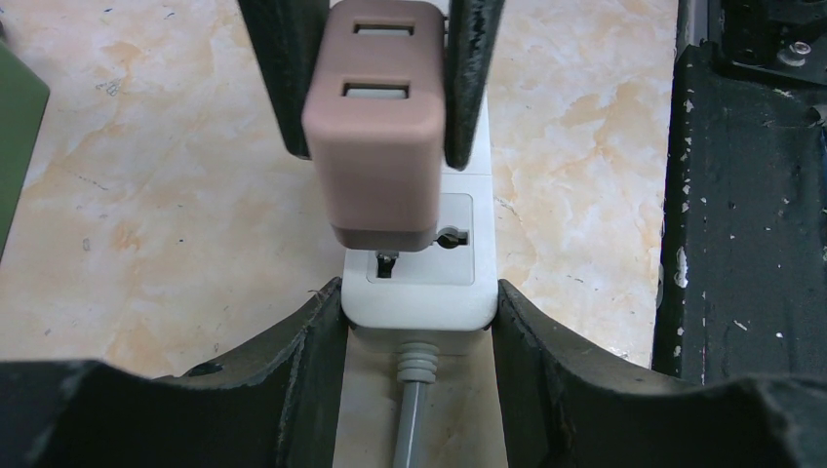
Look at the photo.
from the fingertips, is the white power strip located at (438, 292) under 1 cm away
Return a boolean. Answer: false
